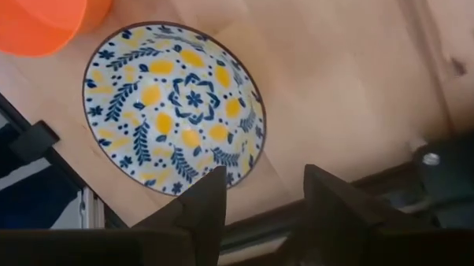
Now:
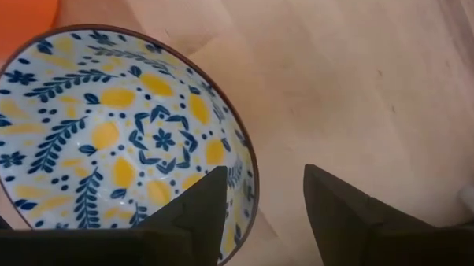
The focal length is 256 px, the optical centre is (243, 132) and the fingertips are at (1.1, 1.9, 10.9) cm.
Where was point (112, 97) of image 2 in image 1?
[157, 67]
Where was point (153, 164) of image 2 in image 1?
[186, 117]
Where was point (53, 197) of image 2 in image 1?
[120, 138]
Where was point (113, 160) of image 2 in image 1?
[156, 114]
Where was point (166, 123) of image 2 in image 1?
[196, 86]
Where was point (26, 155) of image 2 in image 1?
[103, 108]
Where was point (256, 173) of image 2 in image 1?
[265, 120]
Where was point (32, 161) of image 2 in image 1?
[106, 113]
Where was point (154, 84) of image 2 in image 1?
[190, 58]
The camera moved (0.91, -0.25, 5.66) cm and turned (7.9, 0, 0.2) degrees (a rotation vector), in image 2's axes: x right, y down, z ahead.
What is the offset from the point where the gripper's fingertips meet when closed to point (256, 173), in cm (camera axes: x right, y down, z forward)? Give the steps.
In image 1: (265, 120)
Lens distortion: small
Corrected for the turn = (265, 120) rotated by (-7.9, 0, -0.2) degrees = (265, 155)
Parallax in y = 155 - 173 = -18 px
Pixels from centre = 155 - 132 = 23 px
Depth = (focal length × move down - pixels from centre × move ahead) / parallax = (256 × (-0.25) - 23 × 5.66) / (-18) = (-64 - 130.18) / (-18) = -194.18 / (-18) = 10.8 cm
Right of the camera = (x - centre x) × depth / focal length = (256 - 243) × 10.8 / 256 = 0.5 cm
Down from the camera = (y - centre y) × depth / focal length = (173 - 132) × 10.8 / 256 = 1.7 cm
Offset = (right, down, depth) - fingertips = (0.5, 1.7, 10.8) - (1.1, 1.9, 10.9) = (-0.6, -0.2, -0.1) cm
Between the fingers? yes
